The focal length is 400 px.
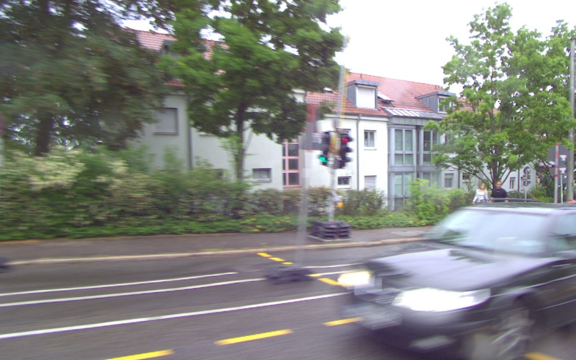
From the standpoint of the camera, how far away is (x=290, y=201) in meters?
13.1

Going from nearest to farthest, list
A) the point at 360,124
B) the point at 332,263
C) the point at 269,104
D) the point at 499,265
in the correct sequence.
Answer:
the point at 499,265 < the point at 332,263 < the point at 269,104 < the point at 360,124

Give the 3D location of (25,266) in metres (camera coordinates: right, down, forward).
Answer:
(-4.80, 1.53, 7.64)

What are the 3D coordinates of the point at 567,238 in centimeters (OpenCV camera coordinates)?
(335, 67, 459)

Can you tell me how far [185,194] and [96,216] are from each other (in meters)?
2.17

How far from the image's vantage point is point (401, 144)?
25.3m

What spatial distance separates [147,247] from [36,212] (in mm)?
2557

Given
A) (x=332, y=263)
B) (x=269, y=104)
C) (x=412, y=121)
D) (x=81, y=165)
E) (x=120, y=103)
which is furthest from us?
(x=412, y=121)

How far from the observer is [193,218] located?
11457mm

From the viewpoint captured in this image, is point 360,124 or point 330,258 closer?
point 330,258

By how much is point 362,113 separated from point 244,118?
12.9 meters

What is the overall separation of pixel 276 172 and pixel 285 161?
5.23ft

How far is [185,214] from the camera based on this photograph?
37.5 feet

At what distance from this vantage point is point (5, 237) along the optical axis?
943cm

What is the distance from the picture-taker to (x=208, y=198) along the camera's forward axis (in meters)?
11.7

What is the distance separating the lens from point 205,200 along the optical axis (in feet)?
37.8

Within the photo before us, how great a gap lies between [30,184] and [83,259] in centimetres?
246

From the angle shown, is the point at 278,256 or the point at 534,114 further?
the point at 534,114

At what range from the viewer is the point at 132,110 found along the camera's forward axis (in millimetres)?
11012

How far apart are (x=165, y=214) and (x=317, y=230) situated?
165 inches

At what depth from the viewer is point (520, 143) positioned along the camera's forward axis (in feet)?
68.5

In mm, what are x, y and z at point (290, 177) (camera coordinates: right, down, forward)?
(164, -155, 24314)

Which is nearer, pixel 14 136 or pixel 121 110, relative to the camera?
pixel 14 136
